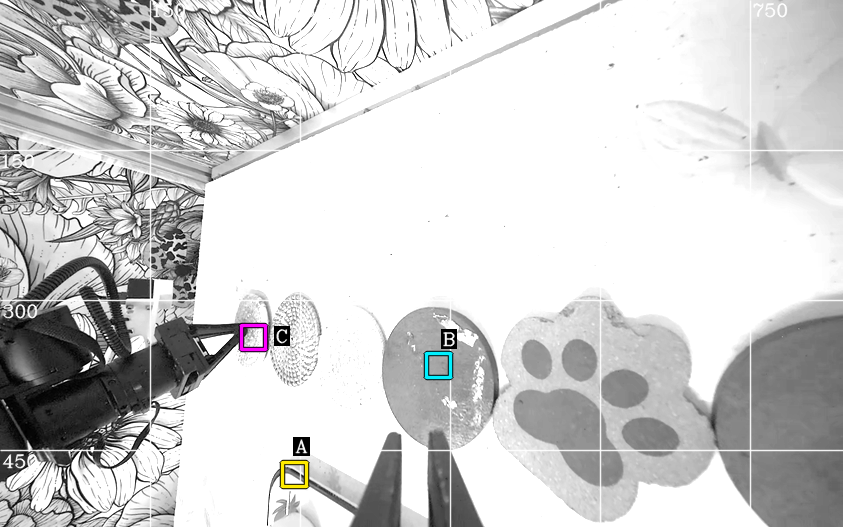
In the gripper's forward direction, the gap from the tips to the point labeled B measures 0.13 m.
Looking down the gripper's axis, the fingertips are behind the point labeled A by 0.15 m.
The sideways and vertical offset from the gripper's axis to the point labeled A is 0.13 m to the left and 0.25 m down.
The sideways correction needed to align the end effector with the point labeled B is 0.02 m to the right.
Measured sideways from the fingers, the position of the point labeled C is 0.23 m to the left.
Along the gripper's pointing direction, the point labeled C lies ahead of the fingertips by 0.29 m.
